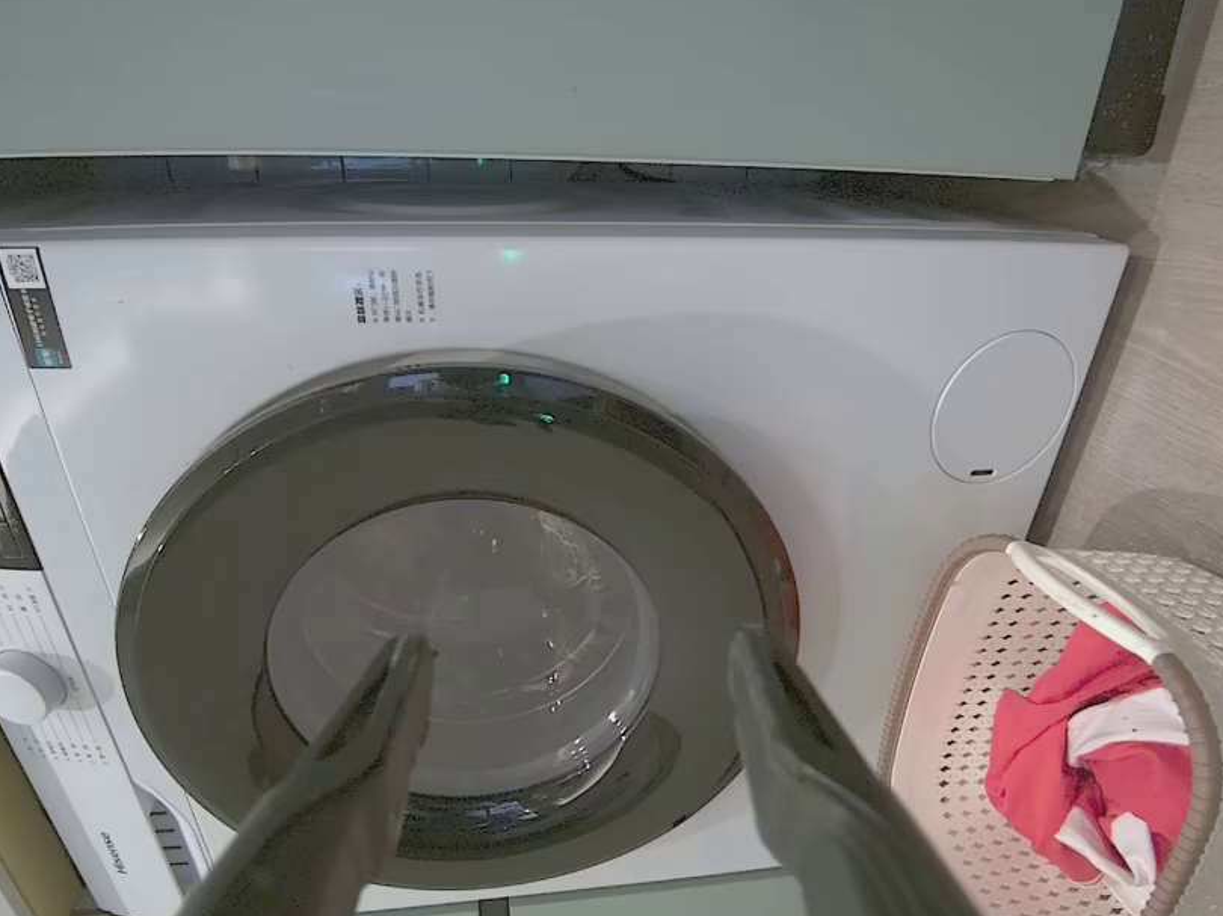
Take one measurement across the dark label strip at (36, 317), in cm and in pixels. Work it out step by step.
True size ≈ 6.9 cm
Edge pixels: (13, 247), (53, 369)
Apparent size = √((53 - 13)² + (369 - 247)²) = 128 px
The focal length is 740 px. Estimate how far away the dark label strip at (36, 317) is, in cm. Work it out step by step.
Distance from the camera = focal length · true size / apparent size = 740 · 6.9 / 128 = 39.9 cm
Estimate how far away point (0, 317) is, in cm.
41.4
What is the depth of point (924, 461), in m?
0.55
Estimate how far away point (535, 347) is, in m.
0.46
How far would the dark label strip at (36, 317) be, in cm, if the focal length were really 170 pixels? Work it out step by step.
Distance from the camera = focal length · true size / apparent size = 170 · 6.9 / 128 = 9.2 cm
